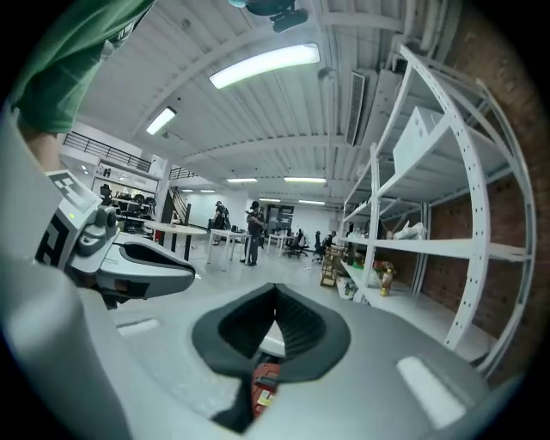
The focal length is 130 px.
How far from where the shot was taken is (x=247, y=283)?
2082 millimetres

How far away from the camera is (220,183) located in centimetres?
471.9

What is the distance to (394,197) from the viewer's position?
99.5 cm

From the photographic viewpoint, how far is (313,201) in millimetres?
4889

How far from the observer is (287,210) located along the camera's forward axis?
205.18 inches

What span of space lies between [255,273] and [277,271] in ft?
1.893

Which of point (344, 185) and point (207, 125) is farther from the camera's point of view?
point (344, 185)

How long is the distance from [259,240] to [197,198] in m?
3.827

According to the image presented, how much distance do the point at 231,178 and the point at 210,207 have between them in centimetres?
151.2

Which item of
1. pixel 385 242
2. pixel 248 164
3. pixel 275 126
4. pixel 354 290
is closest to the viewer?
pixel 385 242

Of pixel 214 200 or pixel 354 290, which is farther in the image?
pixel 214 200

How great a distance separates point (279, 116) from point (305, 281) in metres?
3.246

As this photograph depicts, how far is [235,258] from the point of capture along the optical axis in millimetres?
3460

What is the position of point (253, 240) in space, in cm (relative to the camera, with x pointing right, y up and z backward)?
(-53.0, -49.0, -309.1)

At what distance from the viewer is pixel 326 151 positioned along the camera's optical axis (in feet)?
8.775

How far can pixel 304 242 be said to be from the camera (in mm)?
4961

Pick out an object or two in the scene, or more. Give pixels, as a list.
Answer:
- vacuum [265,380]

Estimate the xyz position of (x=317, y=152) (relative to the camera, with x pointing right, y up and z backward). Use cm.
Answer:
(98.9, 160.1, -278.7)
